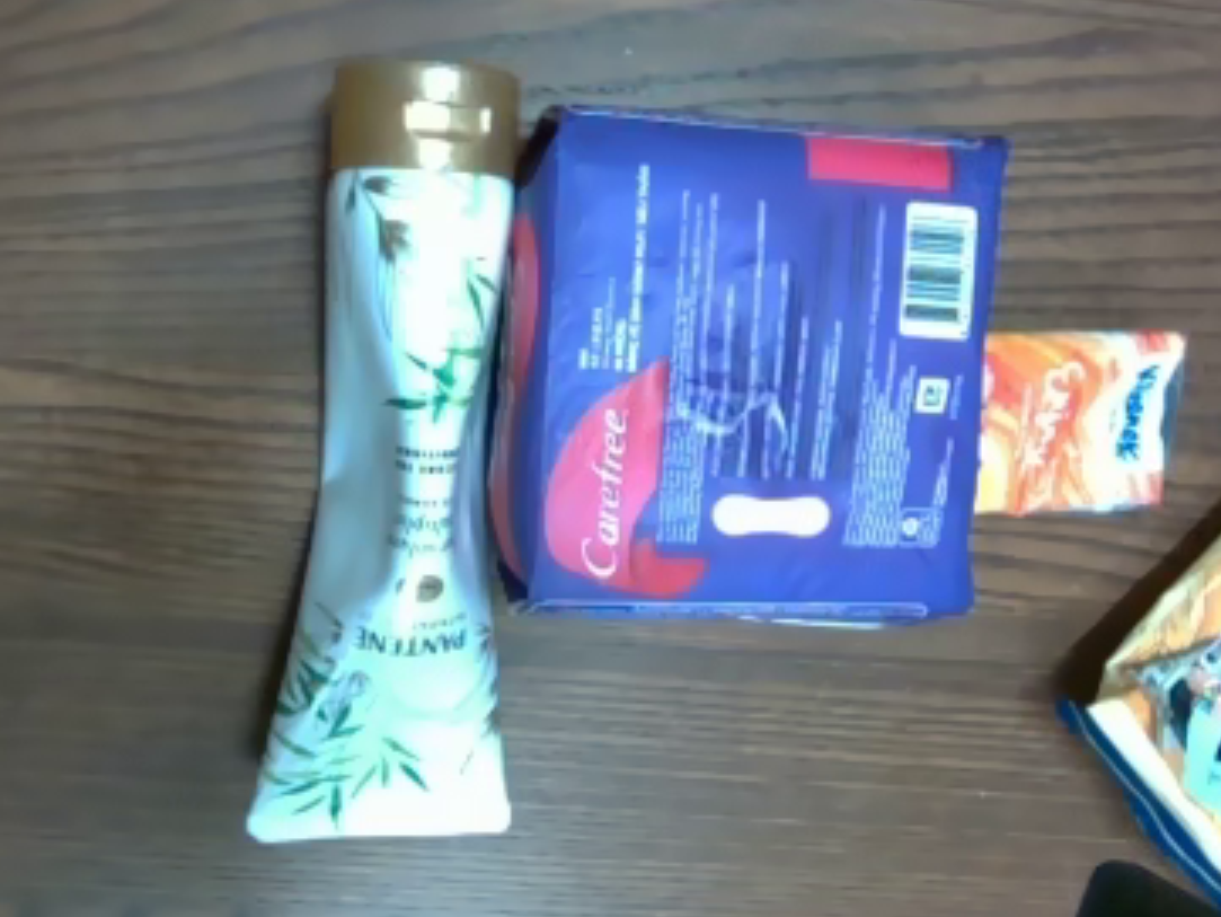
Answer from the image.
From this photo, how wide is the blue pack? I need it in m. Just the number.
0.120
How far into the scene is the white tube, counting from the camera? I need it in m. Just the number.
0.280
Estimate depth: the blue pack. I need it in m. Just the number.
0.267
